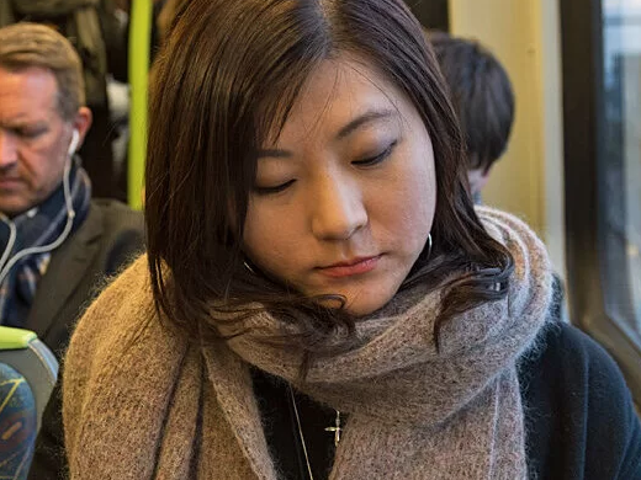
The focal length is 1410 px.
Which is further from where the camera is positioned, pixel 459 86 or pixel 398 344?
pixel 459 86

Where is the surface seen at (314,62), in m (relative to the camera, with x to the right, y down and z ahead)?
(-0.01, -0.16, 1.26)

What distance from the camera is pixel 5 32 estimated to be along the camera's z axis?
3269 mm

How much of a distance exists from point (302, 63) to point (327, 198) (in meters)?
0.12

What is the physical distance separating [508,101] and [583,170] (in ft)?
2.52

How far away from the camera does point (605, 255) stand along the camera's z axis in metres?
3.65

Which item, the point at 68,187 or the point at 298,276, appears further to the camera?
the point at 68,187

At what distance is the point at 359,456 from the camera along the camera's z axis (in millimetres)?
1354

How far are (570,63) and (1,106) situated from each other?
1.48 meters

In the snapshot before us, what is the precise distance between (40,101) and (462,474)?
2070 millimetres

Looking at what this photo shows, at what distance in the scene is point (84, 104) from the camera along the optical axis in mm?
3967

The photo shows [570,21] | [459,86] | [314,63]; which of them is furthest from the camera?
[570,21]

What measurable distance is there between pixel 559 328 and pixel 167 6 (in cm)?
294

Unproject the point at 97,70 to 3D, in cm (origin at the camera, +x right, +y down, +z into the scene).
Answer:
(-65, -50, 409)

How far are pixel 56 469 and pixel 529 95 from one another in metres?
2.58

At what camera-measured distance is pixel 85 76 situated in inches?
160

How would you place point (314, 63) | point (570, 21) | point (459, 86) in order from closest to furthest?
point (314, 63)
point (459, 86)
point (570, 21)

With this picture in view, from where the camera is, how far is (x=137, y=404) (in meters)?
1.39

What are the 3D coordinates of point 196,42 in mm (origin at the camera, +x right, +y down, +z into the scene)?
(-113, -182, 1294)

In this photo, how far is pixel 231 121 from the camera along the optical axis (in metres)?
1.25

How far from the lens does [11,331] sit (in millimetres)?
1908

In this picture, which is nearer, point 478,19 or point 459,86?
point 459,86

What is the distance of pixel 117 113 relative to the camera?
13.7ft
